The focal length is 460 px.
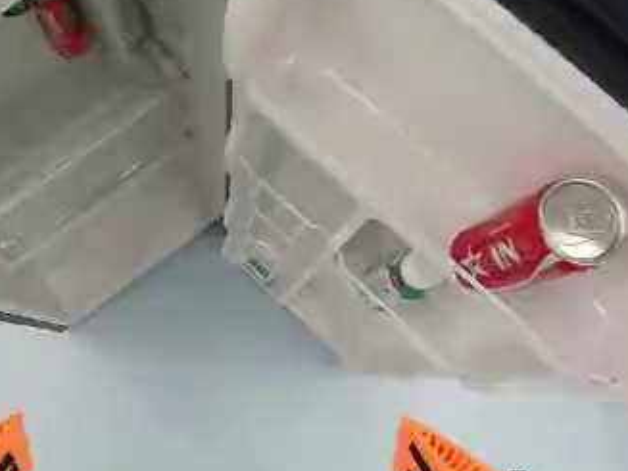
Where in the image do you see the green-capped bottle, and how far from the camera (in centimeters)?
[411, 273], 46.0 centimeters

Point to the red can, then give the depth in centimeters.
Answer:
(502, 245), 33.2 centimeters

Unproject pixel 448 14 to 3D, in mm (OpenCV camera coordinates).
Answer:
(69, -117, 299)

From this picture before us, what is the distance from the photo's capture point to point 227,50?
0.346 m

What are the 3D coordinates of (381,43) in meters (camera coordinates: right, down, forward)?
(0.041, -0.125, 0.353)

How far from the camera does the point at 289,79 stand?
40.0cm

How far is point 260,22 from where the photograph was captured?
1.104 feet

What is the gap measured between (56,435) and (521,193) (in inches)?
35.58

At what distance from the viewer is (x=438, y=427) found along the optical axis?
98.2 cm

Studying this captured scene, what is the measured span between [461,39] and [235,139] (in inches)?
9.47

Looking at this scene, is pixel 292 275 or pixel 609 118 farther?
pixel 292 275

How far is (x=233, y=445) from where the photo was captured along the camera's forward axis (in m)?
0.880

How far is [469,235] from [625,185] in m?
0.091

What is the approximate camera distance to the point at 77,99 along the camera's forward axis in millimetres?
645

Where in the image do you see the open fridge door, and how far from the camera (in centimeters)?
[408,39], 33.4 centimeters

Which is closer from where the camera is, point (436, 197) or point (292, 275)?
point (436, 197)

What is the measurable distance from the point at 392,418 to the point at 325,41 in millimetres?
798

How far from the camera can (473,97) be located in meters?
0.334

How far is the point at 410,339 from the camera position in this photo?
1.806ft

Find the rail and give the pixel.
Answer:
(502,300)
